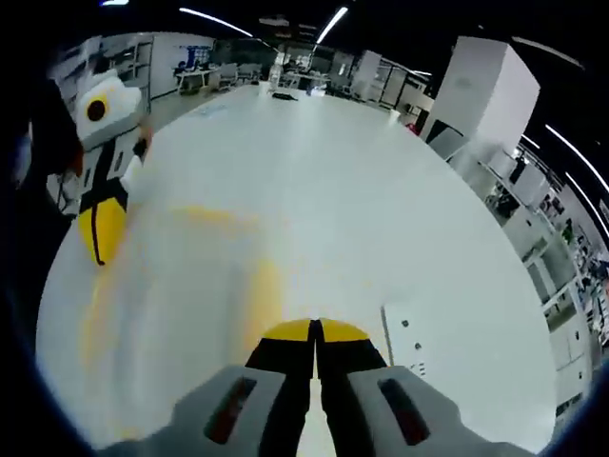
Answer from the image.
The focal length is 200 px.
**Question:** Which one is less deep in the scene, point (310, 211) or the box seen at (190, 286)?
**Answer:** Going with the box seen at (190, 286).

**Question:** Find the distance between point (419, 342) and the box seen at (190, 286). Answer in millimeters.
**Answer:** Looks like 271 mm.

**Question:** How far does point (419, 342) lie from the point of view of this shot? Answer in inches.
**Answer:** It's about 7.5 in away.

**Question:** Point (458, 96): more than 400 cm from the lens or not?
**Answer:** Nope

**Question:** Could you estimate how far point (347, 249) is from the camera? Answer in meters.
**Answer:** Depth: 0.271 m.

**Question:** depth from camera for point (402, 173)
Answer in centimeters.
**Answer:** I'd say 50.3 cm.

